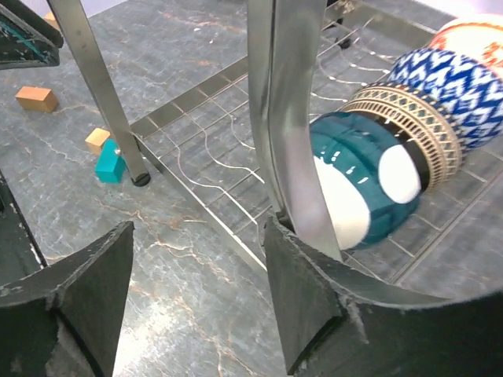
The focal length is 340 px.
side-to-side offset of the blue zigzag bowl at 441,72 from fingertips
Roughly 19.8 cm to the right.
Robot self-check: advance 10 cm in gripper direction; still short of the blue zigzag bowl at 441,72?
Yes
